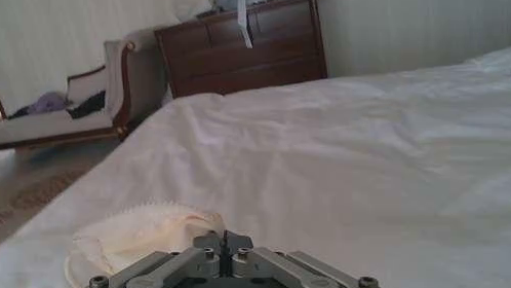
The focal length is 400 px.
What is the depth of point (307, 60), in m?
2.753
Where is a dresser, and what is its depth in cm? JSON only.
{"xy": [207, 55], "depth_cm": 293.7}
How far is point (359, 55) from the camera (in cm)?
310.0
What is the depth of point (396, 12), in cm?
292.2
